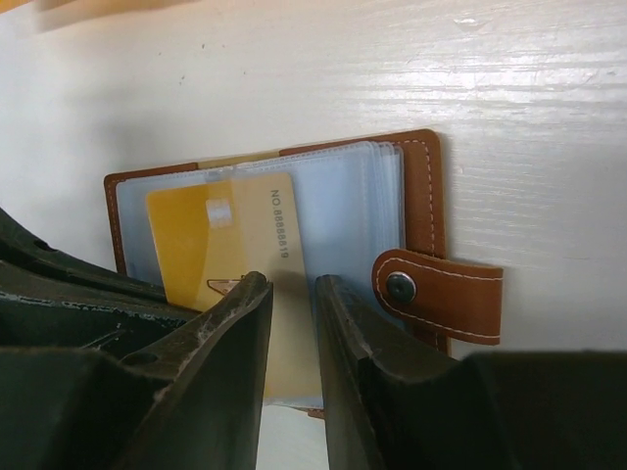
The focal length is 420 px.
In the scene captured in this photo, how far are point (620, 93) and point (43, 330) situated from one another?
189mm

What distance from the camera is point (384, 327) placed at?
0.095 meters

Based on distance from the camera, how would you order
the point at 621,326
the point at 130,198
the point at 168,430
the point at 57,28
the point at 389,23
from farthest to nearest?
the point at 57,28
the point at 130,198
the point at 389,23
the point at 621,326
the point at 168,430

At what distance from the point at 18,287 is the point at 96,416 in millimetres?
131

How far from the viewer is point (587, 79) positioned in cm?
10.7

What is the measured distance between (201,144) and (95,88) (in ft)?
0.281

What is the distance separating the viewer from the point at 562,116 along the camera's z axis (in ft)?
0.366

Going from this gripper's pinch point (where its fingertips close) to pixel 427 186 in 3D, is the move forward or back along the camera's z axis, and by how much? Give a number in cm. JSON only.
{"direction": "back", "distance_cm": 2.3}

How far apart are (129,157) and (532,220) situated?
186 millimetres

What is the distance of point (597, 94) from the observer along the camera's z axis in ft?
0.350

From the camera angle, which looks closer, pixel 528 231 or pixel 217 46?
pixel 528 231

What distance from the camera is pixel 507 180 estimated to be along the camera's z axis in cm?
12.1

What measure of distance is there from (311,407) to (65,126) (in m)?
0.210

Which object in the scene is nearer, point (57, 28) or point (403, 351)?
point (403, 351)

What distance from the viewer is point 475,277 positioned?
11.8cm

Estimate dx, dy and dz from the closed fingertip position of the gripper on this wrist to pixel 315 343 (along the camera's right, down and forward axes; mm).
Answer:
(8, 22, 6)

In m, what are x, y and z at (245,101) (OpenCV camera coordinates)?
(-0.027, -0.053, 0.168)

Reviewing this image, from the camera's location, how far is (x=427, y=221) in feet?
0.418

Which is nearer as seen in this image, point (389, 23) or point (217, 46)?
point (389, 23)

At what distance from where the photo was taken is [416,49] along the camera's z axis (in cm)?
12.9

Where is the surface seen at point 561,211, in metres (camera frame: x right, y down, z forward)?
(0.067, -0.006, 0.115)

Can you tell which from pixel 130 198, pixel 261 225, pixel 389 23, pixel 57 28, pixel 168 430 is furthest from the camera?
pixel 57 28

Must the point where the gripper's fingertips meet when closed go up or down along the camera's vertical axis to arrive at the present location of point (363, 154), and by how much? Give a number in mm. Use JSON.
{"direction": "up", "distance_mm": 43}

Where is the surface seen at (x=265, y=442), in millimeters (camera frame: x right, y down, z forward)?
(-22, 95, 192)

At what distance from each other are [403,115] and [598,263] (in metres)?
0.069

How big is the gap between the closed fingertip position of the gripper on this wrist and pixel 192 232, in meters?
0.044

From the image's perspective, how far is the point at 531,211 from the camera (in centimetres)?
11.9
